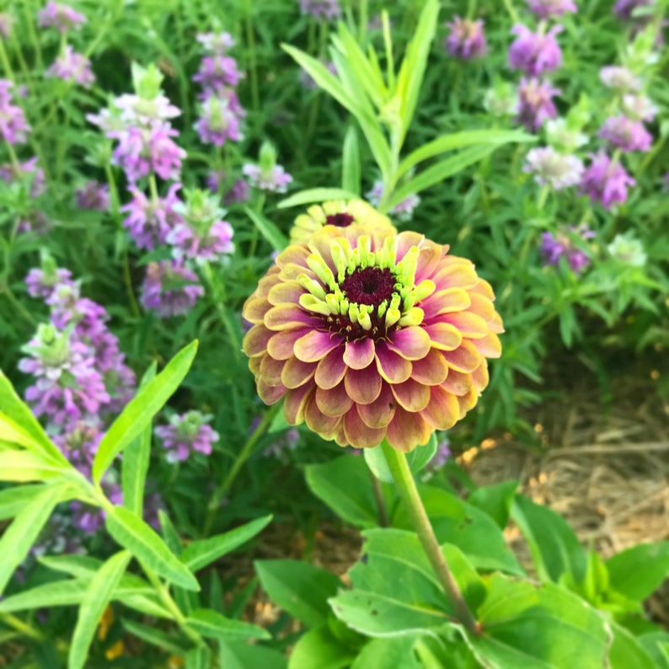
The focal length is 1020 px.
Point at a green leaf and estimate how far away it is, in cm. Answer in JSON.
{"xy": [137, 460], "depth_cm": 36.7}
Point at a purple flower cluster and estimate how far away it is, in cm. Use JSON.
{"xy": [218, 92], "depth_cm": 53.5}
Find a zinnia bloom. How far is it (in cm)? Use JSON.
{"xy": [371, 336], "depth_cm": 28.7}
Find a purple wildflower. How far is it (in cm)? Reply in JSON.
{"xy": [152, 216], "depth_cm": 45.1}
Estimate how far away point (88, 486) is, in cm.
34.4
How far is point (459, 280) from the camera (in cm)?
29.5
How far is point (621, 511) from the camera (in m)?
0.64
